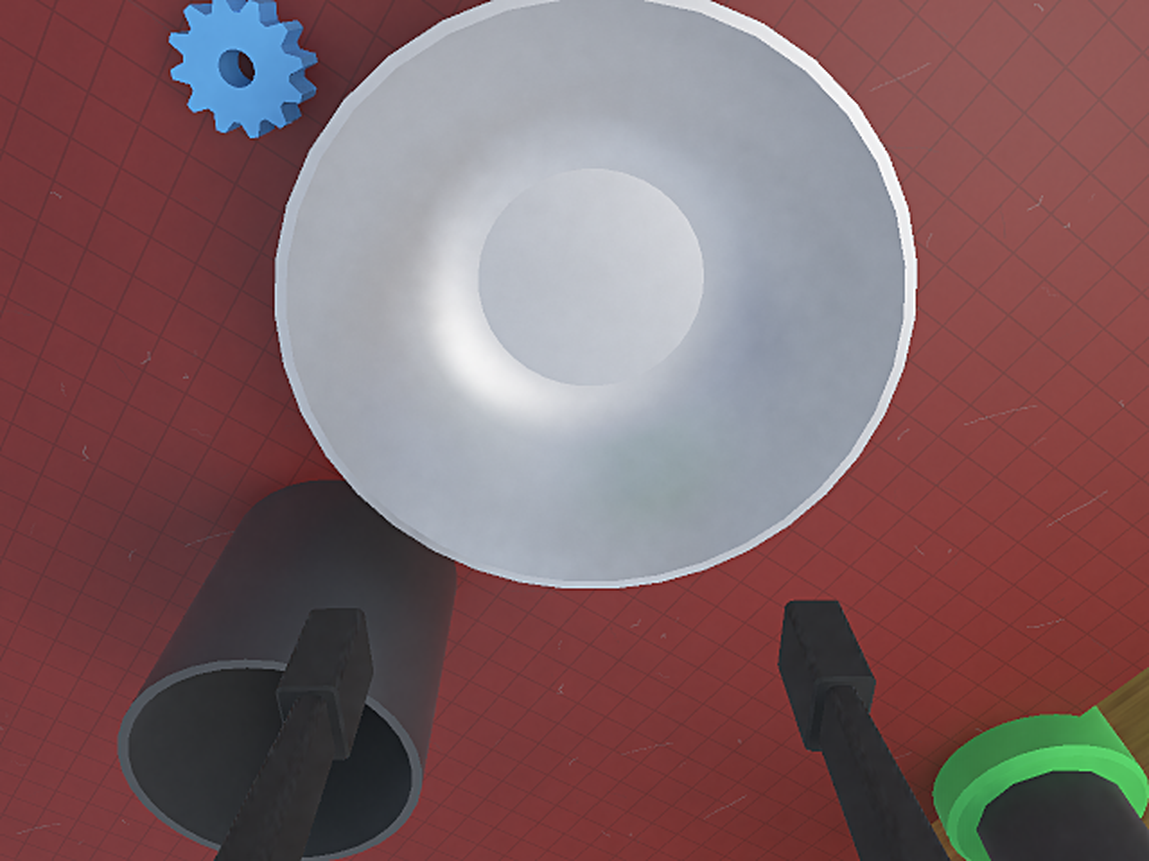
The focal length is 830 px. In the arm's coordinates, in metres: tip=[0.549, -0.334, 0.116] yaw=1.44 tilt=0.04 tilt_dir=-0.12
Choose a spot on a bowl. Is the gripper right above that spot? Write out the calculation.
Bowl: at (595, 287)
Where the gripper would land: (569, 313)
Error right in the picture ≈ 0.008 m
Error up in the picture ≈ 0.008 m
Picture right, in the arm's axes = (cos(yaw), sin(yaw)) = (cos(1.44), sin(1.44)) = (0.130, 0.991)
Picture up, in the arm's axes = (-sin(yaw), cos(yaw)) = (-0.991, 0.130)
Move = error right · picture right + error up · picture up = 0.008 · (0.130, 0.991) + 0.008 · (-0.991, 0.130) = (-0.007, 0.009) m
New position = tip + move = (0.549, -0.334) + (-0.007, 0.009) = (0.542, -0.325) m
Length of the move = √((-0.007)² + 0.009²) = 0.011 m
Lined up (within 0.02 m)? 0.011 < 0.02, so yes
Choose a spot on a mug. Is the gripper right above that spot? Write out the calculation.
Mug: at (259, 625)
Where the gripper would land: (569, 313)
Error right in the picture ≈ -0.091 m
Error up in the picture ≈ -0.065 m
Picture right, in the arm's axes = (cos(yaw), sin(yaw)) = (cos(1.44), sin(1.44)) = (0.130, 0.991)
Picture up, in the arm's axes = (-sin(yaw), cos(yaw)) = (-0.991, 0.130)
Move = error right · picture right + error up · picture up = -0.091 · (0.130, 0.991) + (-0.065) · (-0.991, 0.130) = (0.053, -0.099) m
New position = tip + move = (0.549, -0.334) + (0.053, -0.099) = (0.602, -0.433) m
Length of the move = √(0.053² + (-0.099)²) = 0.112 m
Lined up (within 0.02 m)? 0.112 ≥ 0.02, so no
